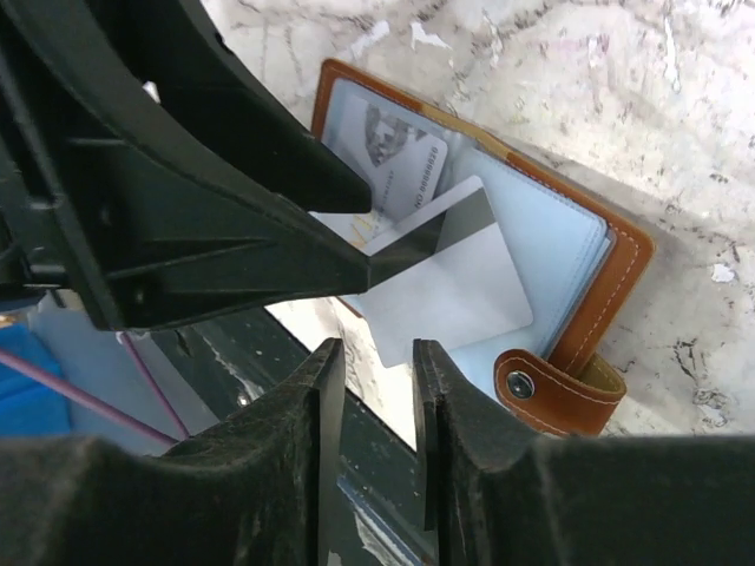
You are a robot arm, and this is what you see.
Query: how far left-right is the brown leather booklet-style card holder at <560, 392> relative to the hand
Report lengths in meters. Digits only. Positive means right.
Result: +0.055
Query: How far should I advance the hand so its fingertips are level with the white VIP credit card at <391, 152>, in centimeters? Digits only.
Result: 9.0
